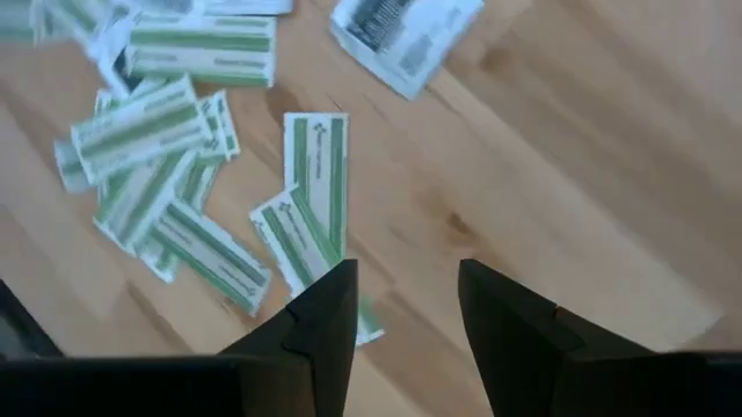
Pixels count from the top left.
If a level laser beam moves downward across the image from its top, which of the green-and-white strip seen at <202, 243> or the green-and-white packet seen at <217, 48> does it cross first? the green-and-white packet
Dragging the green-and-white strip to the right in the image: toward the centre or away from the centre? toward the centre
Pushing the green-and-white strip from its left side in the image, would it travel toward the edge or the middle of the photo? the middle
